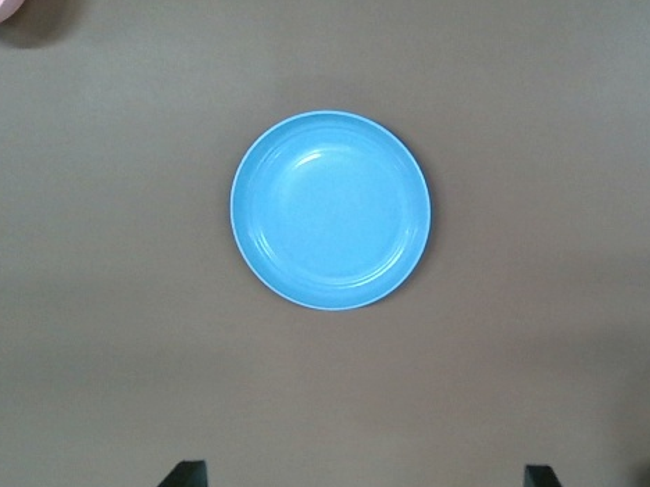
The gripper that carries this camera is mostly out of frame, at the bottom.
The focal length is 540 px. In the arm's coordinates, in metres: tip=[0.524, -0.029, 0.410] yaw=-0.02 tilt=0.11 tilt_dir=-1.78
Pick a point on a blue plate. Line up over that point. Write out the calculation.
Blue plate: at (329, 210)
Going straight down, the gripper lands at: (399, 252)
Offset right in the picture ≈ -0.071 m
Offset up in the picture ≈ 0.045 m
Picture right, in the arm's axes = (cos(yaw), sin(yaw)) = (cos(-0.02), sin(-0.02)) = (1.000, -0.020)
Picture up, in the arm's axes = (-sin(yaw), cos(yaw)) = (0.020, 1.000)
Move = offset right * picture right + offset up * picture up = -0.071 * (1.000, -0.020) + 0.045 * (0.020, 1.000) = (-0.070, 0.046) m
Target = tip + move = (0.524, -0.029) + (-0.070, 0.046) = (0.454, 0.017) m
Length of the move = sqrt((-0.070)^2 + 0.046^2) = 0.084 m
Lined up already (within 0.02 m)? 0.084 >= 0.02, so no
